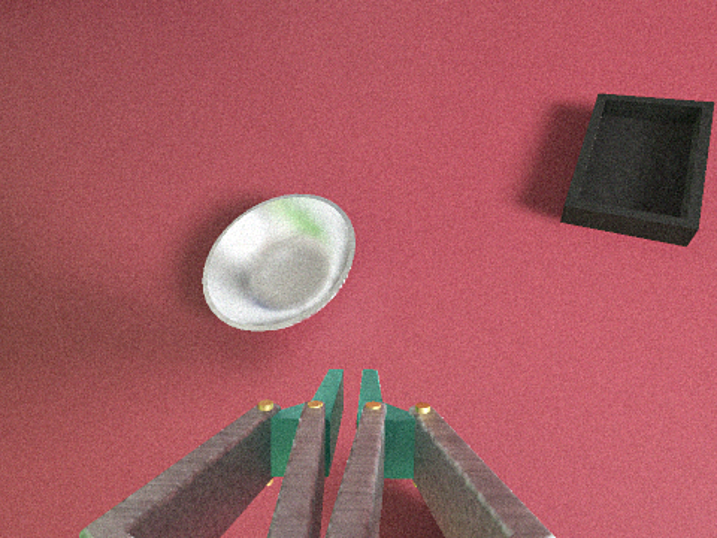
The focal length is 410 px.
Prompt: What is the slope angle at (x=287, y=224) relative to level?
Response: 46°

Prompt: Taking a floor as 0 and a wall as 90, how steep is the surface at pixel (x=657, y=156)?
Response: 0°

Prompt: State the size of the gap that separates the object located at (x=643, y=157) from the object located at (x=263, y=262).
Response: 11.7cm

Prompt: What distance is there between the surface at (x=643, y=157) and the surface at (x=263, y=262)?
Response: 24.3cm

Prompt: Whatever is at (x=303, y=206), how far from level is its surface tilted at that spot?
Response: 60°

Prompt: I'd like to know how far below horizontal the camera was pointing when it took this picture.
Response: 54°

